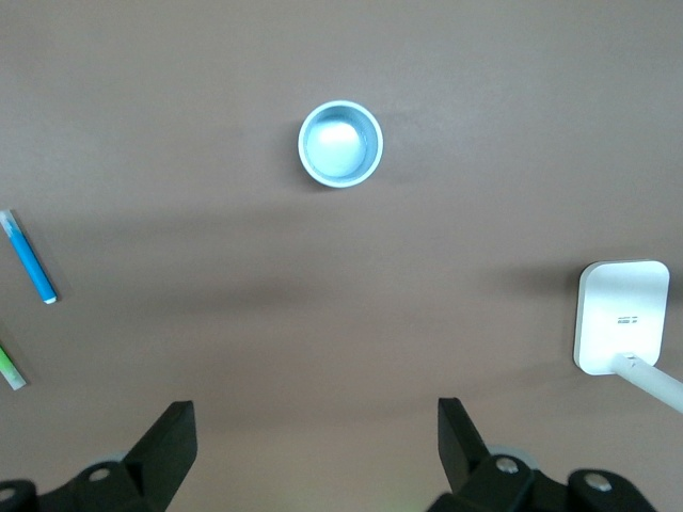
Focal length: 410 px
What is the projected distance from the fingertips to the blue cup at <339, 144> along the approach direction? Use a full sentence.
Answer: Along the tool axis, the blue cup at <339, 144> sits beyond the tool tip by 378 millimetres.
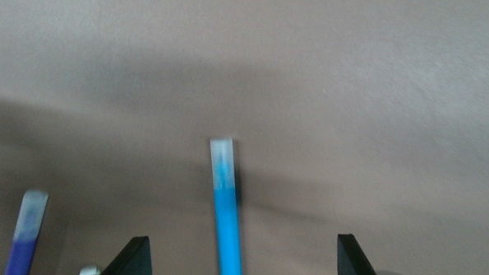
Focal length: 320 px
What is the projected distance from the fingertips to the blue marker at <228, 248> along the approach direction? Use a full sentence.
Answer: Along the tool axis, the blue marker at <228, 248> sits beyond the tool tip by 53 millimetres.
